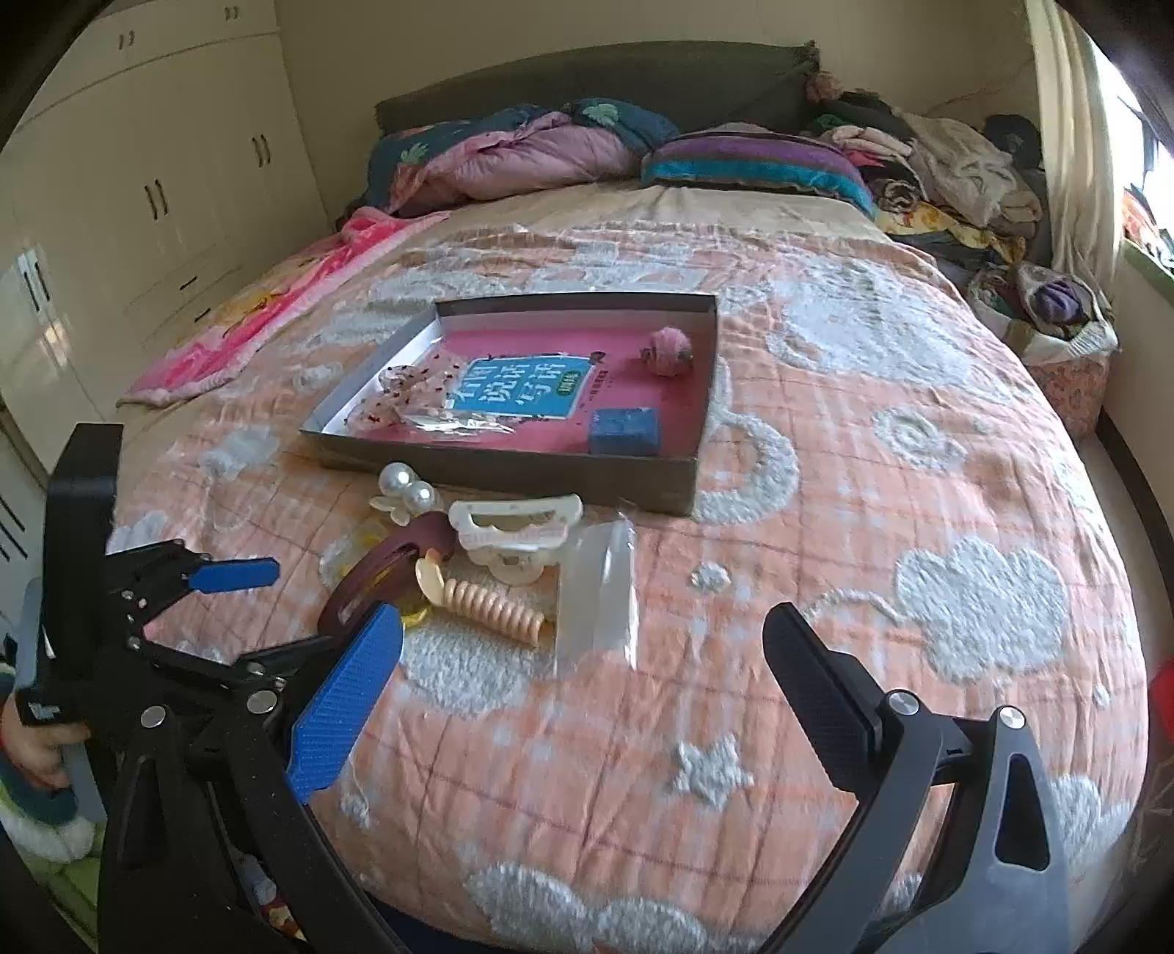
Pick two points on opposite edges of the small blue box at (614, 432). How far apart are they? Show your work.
Actual span ≈ 4.1 cm
Opposite edges: (589, 432), (659, 432)
Apparent span = 659 − 589 = 70 px
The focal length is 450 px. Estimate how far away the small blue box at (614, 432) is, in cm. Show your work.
Distance from the camera = focal length × actual span / apparent span = 450 × 4.1 / 70 = 26.4 cm
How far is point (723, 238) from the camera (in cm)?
60.1
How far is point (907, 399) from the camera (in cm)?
28.8
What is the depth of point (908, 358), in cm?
32.9
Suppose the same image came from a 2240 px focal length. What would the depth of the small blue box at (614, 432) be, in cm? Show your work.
Distance from the camera = focal length × actual span / apparent span = 2240 × 4.1 / 70 = 131.2 cm
